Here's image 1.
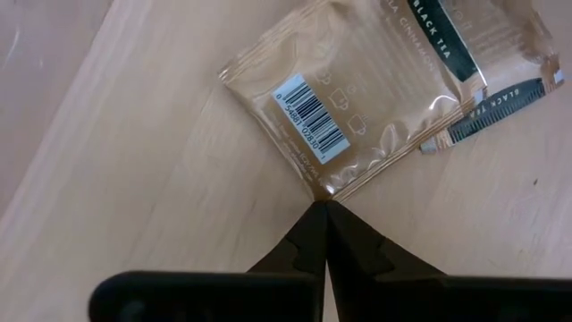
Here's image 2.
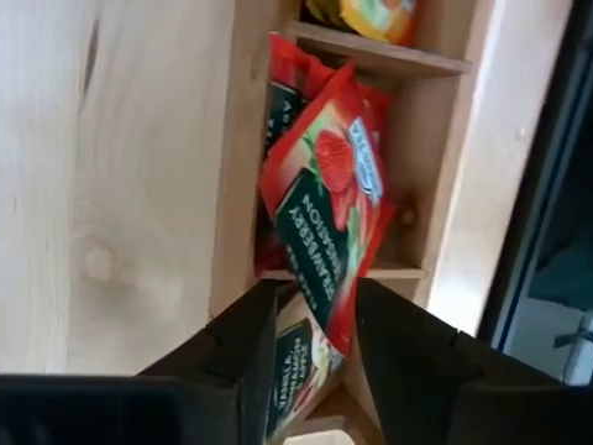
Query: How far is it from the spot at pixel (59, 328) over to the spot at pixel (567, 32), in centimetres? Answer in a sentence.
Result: Measured in 3D, the distance from the spot at pixel (59, 328) to the spot at pixel (567, 32) is 29.7 cm.
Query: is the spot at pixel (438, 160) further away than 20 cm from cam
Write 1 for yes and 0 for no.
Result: 0
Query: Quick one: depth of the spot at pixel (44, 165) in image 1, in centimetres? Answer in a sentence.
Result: Looking through the camera, the spot at pixel (44, 165) in image 1 is about 9.5 cm away.
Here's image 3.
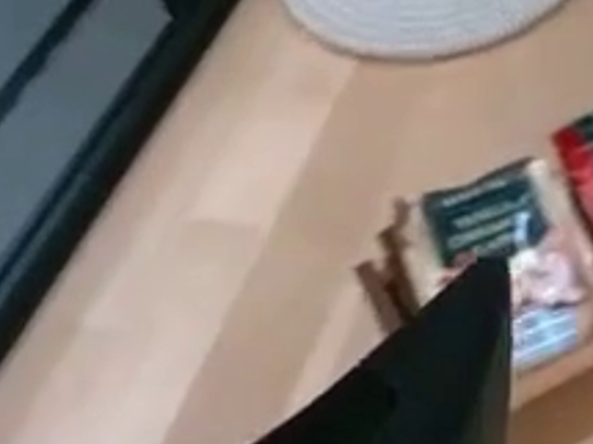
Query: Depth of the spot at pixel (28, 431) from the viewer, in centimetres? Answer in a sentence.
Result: The distance between the camera and the spot at pixel (28, 431) comes out to 41.9 cm.
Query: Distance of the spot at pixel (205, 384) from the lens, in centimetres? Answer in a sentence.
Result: The depth at the spot at pixel (205, 384) is 40.2 cm.
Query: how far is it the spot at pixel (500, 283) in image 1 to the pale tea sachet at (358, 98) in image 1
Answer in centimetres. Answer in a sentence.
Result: distance from the spot at pixel (500, 283) in image 1 to the pale tea sachet at (358, 98) in image 1 is roughly 7.3 cm
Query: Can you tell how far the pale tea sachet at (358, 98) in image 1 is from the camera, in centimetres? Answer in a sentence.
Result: The pale tea sachet at (358, 98) in image 1 sits 9.7 cm from the camera.
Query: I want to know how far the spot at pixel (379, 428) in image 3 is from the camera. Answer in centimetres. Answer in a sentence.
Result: The spot at pixel (379, 428) in image 3 has a depth from the camera of 6.6 cm.
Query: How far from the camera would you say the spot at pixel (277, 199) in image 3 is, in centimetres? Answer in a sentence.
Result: The spot at pixel (277, 199) in image 3 sits 45.3 cm from the camera.
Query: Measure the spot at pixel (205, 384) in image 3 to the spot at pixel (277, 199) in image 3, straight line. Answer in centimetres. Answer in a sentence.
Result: The spot at pixel (205, 384) in image 3 and the spot at pixel (277, 199) in image 3 are 9.9 cm apart.
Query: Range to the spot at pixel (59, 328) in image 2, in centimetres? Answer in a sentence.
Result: The range from the camera to the spot at pixel (59, 328) in image 2 is 15.5 cm.
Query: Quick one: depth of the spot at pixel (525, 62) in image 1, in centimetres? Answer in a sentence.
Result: The distance from the camera to the spot at pixel (525, 62) in image 1 is 9.9 cm.
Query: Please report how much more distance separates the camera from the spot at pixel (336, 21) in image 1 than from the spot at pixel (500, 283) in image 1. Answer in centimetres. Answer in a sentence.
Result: The depth of the spot at pixel (336, 21) in image 1 exceeds that of the spot at pixel (500, 283) in image 1 by 6.2 cm.
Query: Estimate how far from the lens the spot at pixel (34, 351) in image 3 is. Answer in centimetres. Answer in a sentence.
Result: The estimated depth of the spot at pixel (34, 351) in image 3 from the camera is 44.6 cm.
